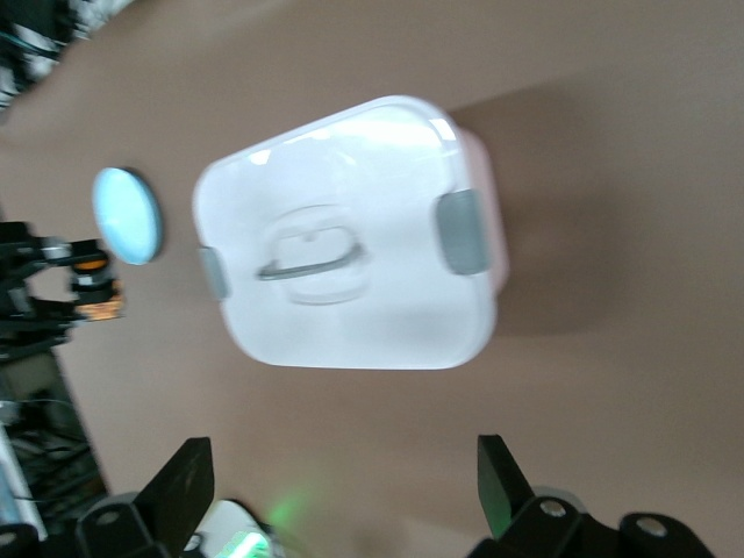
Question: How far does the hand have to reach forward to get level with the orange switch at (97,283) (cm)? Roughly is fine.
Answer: Roughly 27cm

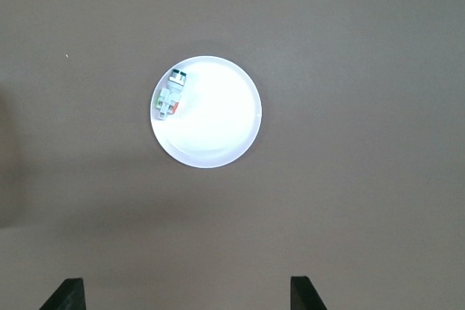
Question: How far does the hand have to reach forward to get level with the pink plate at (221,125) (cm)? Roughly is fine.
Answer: Roughly 44cm

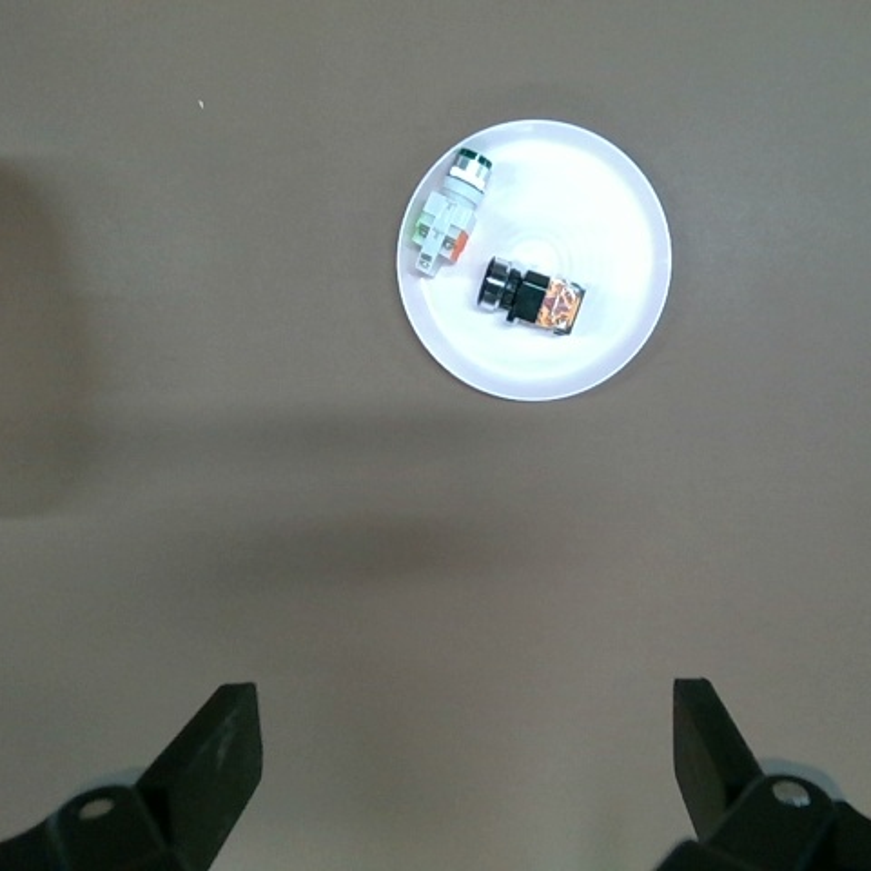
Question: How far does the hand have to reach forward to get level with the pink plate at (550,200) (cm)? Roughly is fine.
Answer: Roughly 34cm

